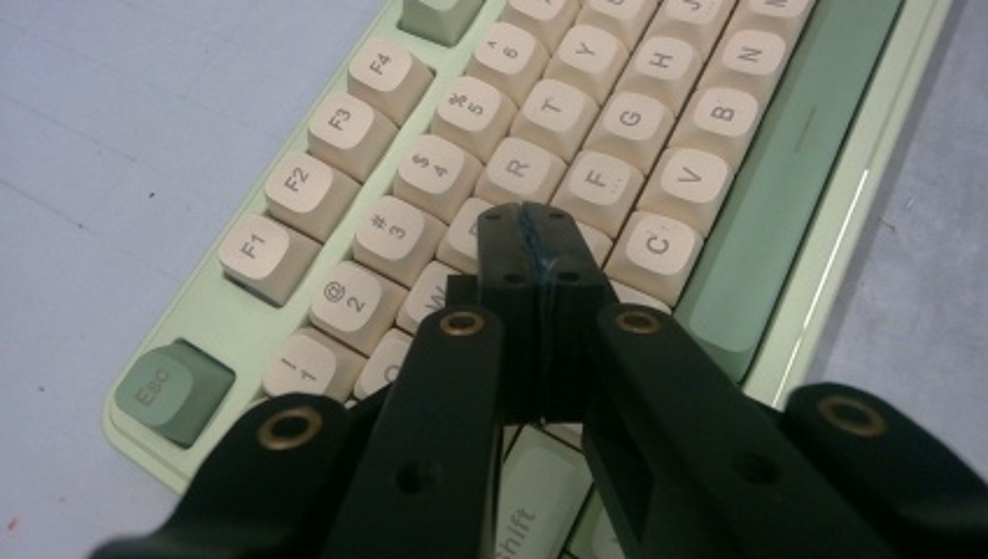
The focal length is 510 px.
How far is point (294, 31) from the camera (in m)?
0.20
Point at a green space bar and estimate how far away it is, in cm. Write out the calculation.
Location: (725, 308)
Edge pixels: (747, 160), (819, 192)
Size in the image = sqrt((819 - 747)**2 + (192 - 160)**2) = 79 px
Physical size ~ 1.7 cm
Distance = focal length * physical size / size in the image = 510 * 1.7 / 79 = 11.0 cm
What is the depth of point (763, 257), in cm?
10.9
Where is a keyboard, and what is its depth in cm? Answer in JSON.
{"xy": [690, 119], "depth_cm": 12.1}
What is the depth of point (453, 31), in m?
0.14
